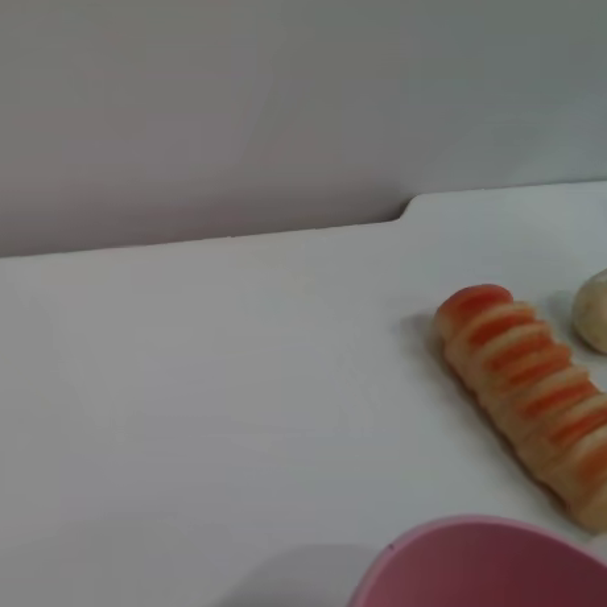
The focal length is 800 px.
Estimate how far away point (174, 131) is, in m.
0.402
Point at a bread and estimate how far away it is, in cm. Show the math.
Pixel: (546, 383)
Edge pixels: (510, 445), (589, 375)
Apparent size = √((589 - 510)² + (445 - 375)²) = 106 px
Physical size ≈ 5.4 cm
Depth = focal length × physical size / apparent size = 800 × 5.4 / 106 = 40.8 cm
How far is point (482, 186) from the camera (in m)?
0.618
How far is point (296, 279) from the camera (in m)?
0.446
